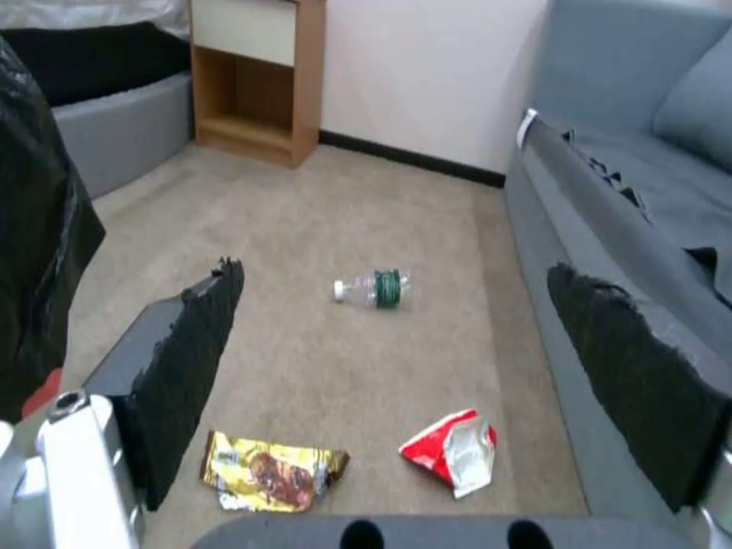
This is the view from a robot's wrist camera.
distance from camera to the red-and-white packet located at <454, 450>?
~560 mm
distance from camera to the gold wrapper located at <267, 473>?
~518 mm
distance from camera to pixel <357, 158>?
~1582 mm
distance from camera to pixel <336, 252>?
~1000 mm
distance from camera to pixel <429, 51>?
~1461 mm
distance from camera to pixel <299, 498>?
~504 mm
